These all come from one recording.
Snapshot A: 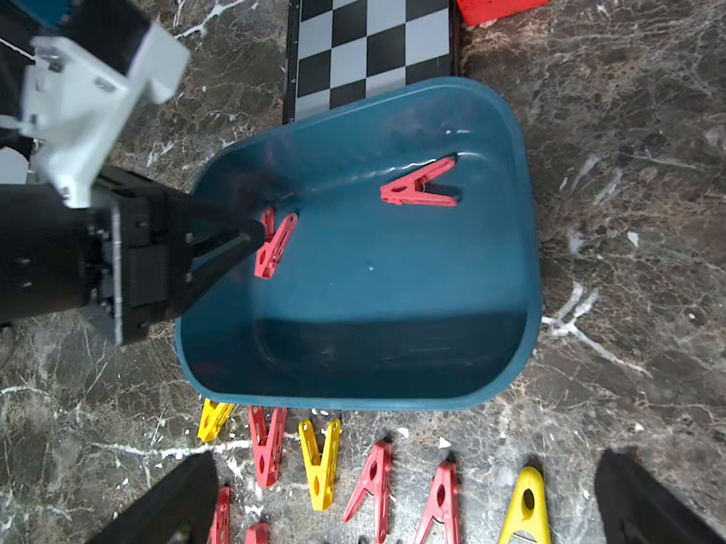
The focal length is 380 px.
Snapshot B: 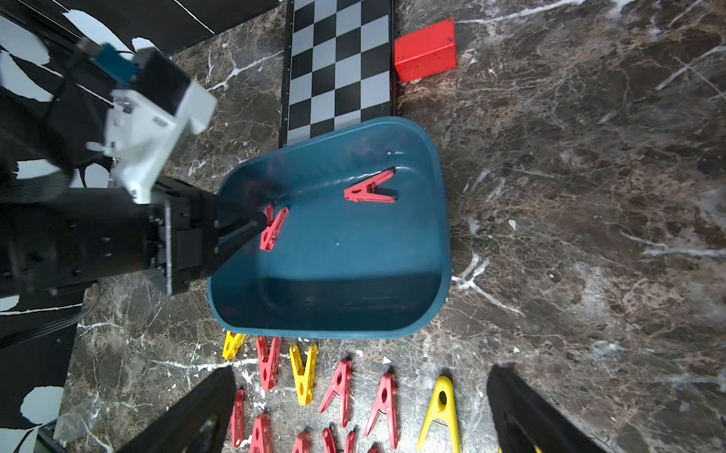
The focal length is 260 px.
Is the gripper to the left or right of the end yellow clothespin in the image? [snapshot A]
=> right
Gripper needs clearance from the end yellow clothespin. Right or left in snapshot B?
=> right
